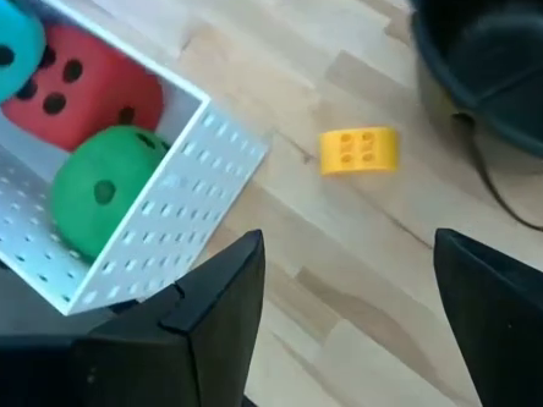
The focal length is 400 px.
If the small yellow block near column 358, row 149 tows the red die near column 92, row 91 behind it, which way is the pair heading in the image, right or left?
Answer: right
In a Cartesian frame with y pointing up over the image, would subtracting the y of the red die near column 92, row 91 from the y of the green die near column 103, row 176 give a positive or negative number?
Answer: negative
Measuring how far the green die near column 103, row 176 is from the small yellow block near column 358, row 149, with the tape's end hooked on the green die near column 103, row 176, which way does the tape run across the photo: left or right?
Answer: right
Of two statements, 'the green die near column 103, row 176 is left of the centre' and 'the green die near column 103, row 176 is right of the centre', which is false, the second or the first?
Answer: the second
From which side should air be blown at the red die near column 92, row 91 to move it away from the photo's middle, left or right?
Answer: right
